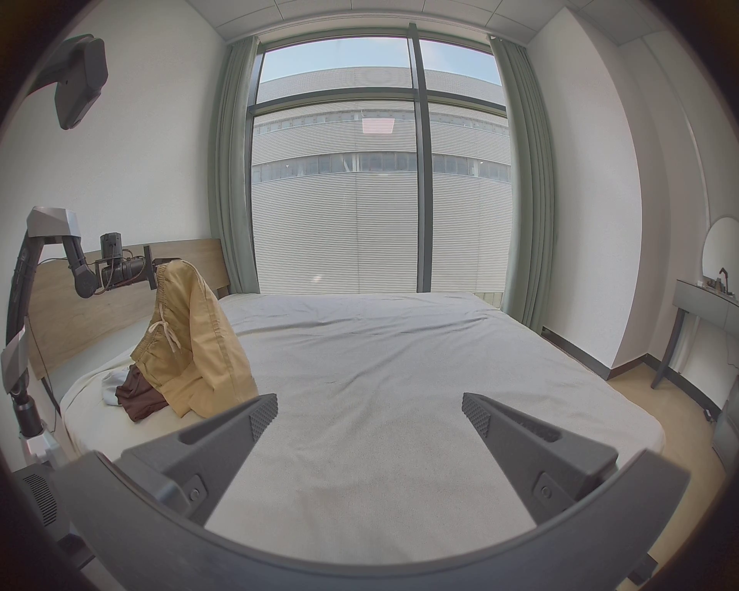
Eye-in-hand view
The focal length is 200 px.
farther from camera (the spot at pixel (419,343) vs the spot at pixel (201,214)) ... The spot at pixel (201,214).
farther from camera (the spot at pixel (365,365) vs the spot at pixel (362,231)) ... The spot at pixel (362,231).
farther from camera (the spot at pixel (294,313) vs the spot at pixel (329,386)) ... The spot at pixel (294,313).
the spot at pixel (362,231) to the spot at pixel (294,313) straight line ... 83 cm.
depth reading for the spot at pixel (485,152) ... 124 cm.
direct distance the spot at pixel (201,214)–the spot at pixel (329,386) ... 166 cm.
